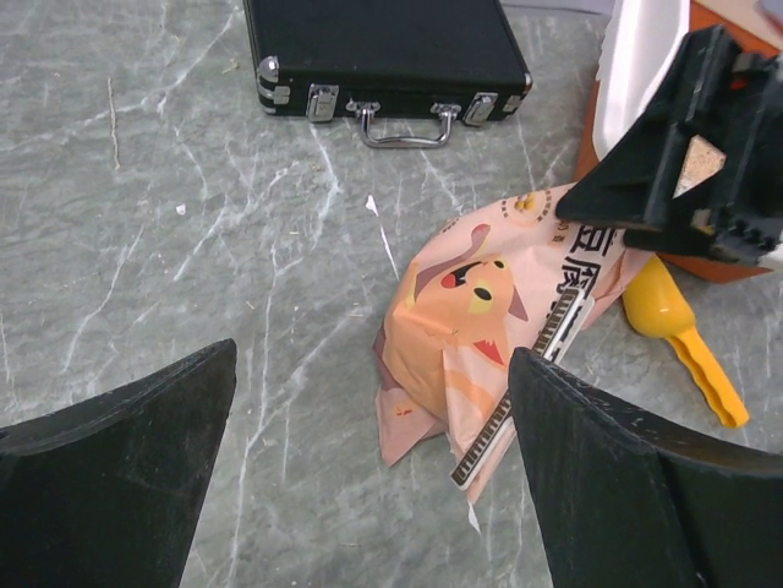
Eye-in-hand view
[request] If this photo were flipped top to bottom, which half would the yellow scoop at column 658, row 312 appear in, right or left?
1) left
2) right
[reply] 2
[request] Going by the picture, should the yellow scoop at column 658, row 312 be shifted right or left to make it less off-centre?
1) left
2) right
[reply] 1
